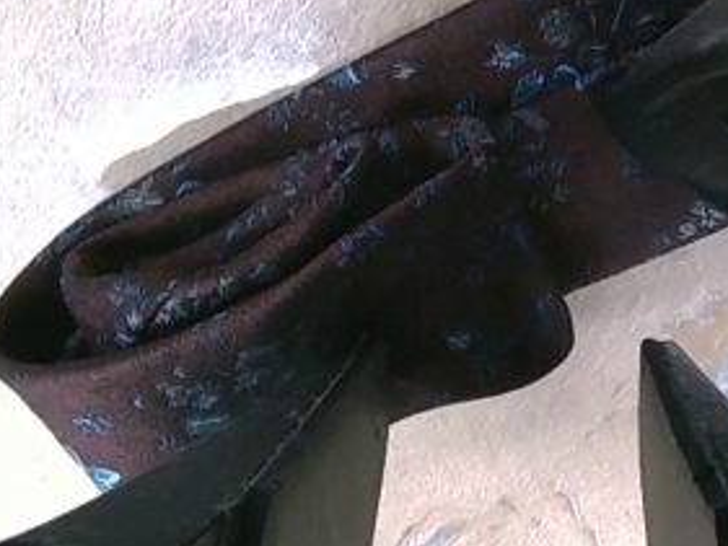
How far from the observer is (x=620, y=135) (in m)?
0.140

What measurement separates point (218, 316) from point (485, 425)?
0.068 meters

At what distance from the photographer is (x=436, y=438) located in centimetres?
19.4

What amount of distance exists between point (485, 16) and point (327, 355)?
0.177ft

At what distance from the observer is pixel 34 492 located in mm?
209

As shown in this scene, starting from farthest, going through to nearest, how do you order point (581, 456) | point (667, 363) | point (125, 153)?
point (581, 456) > point (125, 153) > point (667, 363)

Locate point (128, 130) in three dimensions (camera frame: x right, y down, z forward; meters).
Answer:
(-0.036, -0.023, 0.168)

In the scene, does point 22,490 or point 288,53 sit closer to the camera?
point 288,53

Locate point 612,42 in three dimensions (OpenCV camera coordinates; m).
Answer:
(0.037, -0.034, 0.146)

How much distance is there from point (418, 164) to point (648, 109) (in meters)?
0.038

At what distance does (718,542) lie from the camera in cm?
7.7

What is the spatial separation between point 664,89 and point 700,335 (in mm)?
73

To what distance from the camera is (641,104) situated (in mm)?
126

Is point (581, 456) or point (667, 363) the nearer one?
point (667, 363)

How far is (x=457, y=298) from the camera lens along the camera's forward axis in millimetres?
142

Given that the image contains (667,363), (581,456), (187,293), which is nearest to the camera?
(667,363)

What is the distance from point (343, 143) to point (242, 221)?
0.018m

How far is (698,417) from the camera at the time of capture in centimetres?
10.6

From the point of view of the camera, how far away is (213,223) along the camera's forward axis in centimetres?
15.8

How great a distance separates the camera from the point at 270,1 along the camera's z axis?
0.154 meters

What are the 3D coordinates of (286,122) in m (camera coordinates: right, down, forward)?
(-0.012, -0.023, 0.159)

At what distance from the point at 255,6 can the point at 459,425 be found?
85 mm

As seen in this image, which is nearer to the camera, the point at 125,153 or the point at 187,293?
the point at 187,293
